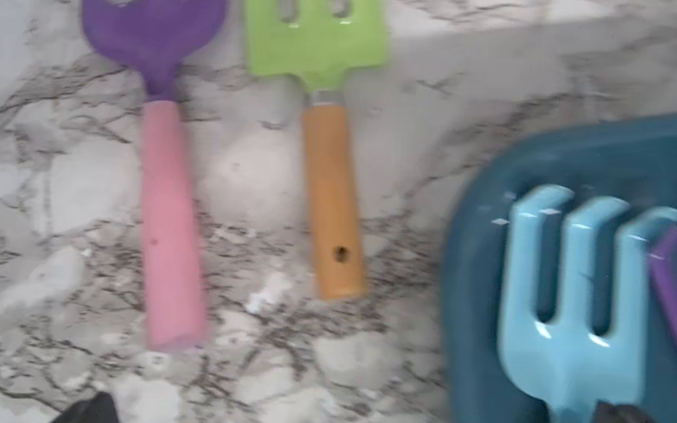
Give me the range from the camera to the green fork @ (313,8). About 249 mm.
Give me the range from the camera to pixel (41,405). About 235 mm.
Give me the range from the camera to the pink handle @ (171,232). About 219 mm.
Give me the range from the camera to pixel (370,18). About 249 mm.
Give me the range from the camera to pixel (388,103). About 250 mm.
